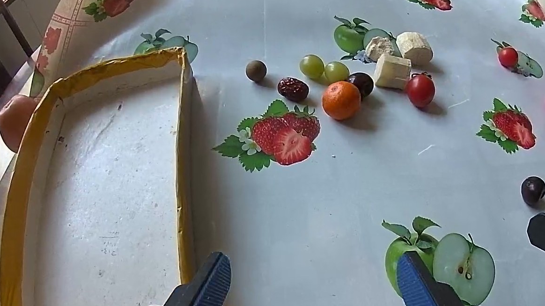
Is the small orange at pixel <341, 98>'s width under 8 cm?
yes
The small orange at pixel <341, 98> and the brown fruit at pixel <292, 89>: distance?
About 4.9 cm, straight-line.
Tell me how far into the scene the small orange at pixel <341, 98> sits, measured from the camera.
It's 24.2 cm away.
